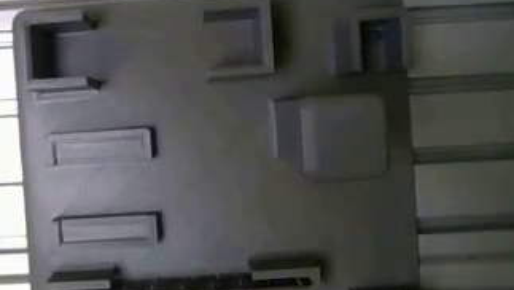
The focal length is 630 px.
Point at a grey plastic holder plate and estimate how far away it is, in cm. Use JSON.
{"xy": [217, 144], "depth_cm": 34.8}
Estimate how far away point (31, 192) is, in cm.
35.2
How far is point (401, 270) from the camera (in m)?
0.348
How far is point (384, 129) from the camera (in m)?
0.210
